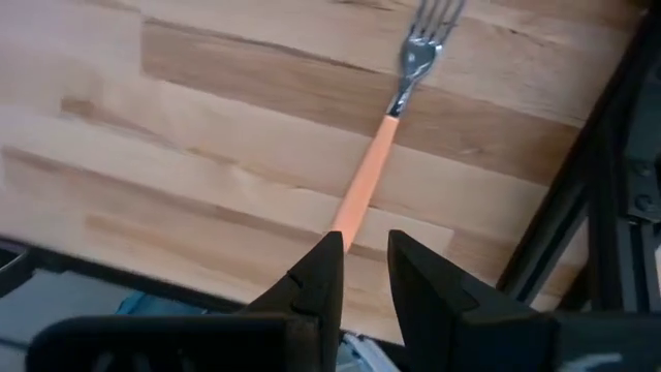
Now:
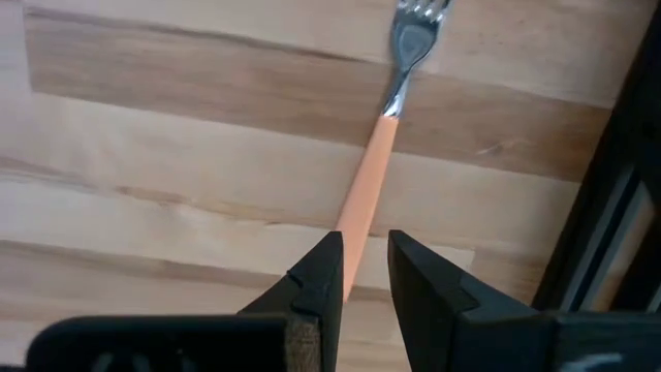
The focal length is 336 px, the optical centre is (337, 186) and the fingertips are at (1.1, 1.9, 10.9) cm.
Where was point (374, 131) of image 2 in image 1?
[379, 126]
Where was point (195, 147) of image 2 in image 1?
[246, 124]
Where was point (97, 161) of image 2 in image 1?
[178, 128]
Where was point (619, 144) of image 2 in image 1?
[580, 158]
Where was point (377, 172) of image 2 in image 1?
[379, 159]
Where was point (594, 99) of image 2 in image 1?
[566, 119]
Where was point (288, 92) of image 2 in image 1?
[317, 91]
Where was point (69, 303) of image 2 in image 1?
[151, 229]
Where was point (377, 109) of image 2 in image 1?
[383, 110]
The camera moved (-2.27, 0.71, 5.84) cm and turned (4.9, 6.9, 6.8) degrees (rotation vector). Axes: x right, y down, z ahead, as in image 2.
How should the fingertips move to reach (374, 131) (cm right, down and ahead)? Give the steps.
In image 1: (379, 126)
Lens distortion: small
With the camera's turn undone = (379, 126) rotated by (-4.9, -6.9, -6.8) degrees = (333, 153)
Shift in x = 333 - 374 = -41 px
Pixels from centre = 333 - 337 = -4 px
Depth = (focal length × move right - pixels from centre × move ahead) / shift = (336 × (-2.27) - (-4) × 5.84) / (-41) = (-762.72 - (-23.36)) / (-41) = -739.36 / (-41) = 18.0 cm
Right of the camera = (x - centre x) × depth / focal length = (374 - 337) × 18.0 / 336 = 2.0 cm
Down from the camera = (y - centre y) × depth / focal length = (131 - 186) × 18.0 / 336 = -2.9 cm
From the fingertips = (right, down, depth) - fingertips = (2.0, -2.9, 18.0) - (1.1, 1.9, 10.9) = (0.9, -4.8, 7.1) cm
Is that point where the fingertips would close? no
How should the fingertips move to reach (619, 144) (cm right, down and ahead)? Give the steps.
In image 1: (580, 158)
Lens distortion: small
With the camera's turn undone = (580, 158) rotated by (-4.9, -6.9, -6.8) degrees = (519, 164)
Shift in x = 519 - 619 = -100 px
Pixels from centre = 519 - 337 = 182 px
Depth = (focal length × move right - pixels from centre × move ahead) / shift = (336 × (-2.27) - 182 × 5.84) / (-100) = (-762.72 - 1062.88) / (-100) = -1825.6 / (-100) = 18.3 cm
Right of the camera ≈ 15.6 cm
Down from the camera ≈ -2.3 cm
From the fingertips = (right, down, depth) - fingertips = (15.6, -2.3, 18.3) - (1.1, 1.9, 10.9) = (14.5, -4.2, 7.4) cm
Is that point where the fingertips would close? no
